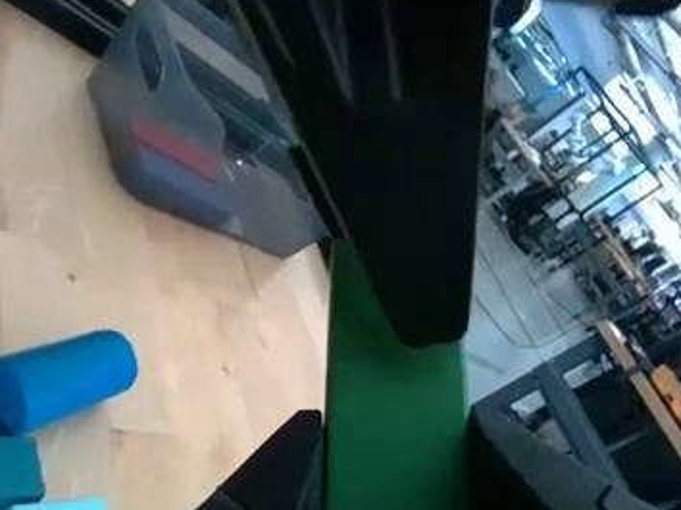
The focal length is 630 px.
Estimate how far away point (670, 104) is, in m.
4.168
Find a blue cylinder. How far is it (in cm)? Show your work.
Pixel: (39, 383)
Endpoints: (43, 345), (62, 417)
Apparent size = sqrt((62 - 43)^2 + (417 - 345)^2) = 74 px
True size ≈ 2.9 cm
Distance = focal length * true size / apparent size = 630 * 2.9 / 74 = 24.7 cm
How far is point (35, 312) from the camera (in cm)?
28.1
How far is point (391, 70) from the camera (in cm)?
9.3
